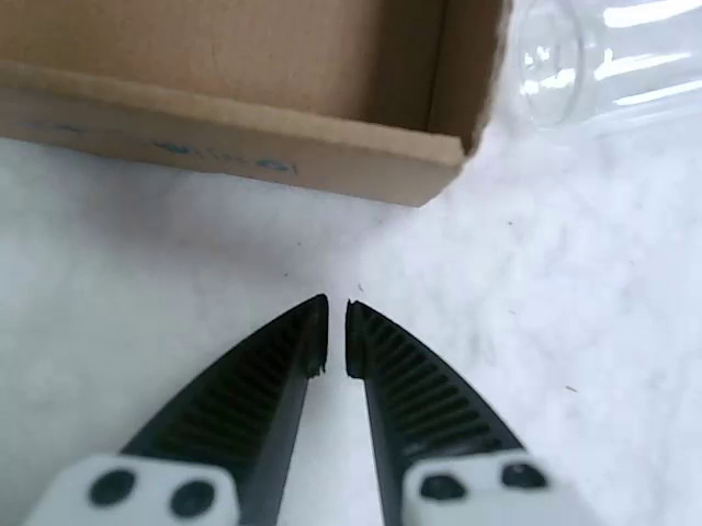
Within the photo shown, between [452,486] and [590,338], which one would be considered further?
[590,338]

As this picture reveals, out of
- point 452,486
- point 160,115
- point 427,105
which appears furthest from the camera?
point 427,105

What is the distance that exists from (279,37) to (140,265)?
0.086 meters

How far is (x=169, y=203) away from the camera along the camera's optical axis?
162 mm

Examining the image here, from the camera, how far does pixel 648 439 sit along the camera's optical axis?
165mm

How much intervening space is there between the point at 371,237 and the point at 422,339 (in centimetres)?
3.8

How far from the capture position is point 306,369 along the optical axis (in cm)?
12.6

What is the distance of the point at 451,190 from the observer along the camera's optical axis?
167 mm

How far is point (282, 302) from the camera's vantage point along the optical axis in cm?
16.2

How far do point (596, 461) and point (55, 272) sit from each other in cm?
18.6

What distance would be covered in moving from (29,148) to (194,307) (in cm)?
7.4

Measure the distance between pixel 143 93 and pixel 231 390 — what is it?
61 mm

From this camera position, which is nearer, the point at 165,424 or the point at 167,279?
the point at 165,424

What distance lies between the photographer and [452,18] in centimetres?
14.8

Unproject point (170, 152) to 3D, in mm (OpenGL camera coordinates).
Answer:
(-53, 31, -137)

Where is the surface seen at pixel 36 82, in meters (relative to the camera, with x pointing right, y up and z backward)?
(-0.063, 0.035, -0.095)

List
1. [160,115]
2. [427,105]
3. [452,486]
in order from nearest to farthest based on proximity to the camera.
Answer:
[452,486], [160,115], [427,105]

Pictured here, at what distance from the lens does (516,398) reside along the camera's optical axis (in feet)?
0.536

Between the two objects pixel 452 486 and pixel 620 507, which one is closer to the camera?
pixel 452 486

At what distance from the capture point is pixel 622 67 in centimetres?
16.0

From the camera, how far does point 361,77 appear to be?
0.159 meters

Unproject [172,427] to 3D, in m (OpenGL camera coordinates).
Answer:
(-0.035, -0.030, -0.091)

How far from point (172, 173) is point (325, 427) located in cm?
9.7
